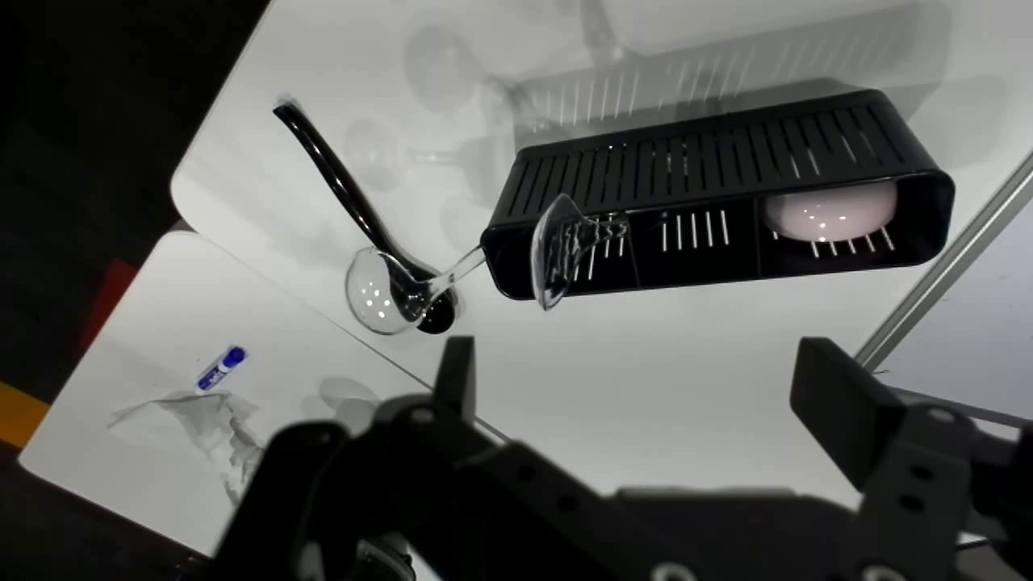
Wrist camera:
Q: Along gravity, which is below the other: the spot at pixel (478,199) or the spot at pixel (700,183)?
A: The spot at pixel (478,199) is lower.
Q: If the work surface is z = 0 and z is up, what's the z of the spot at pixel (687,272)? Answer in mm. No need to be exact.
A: It's 104 mm up.
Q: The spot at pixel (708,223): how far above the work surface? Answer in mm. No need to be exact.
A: It's 55 mm up.
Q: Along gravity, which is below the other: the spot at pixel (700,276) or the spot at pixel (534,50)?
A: It's the spot at pixel (534,50).
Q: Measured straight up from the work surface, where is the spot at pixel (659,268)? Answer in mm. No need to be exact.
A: It's 99 mm up.
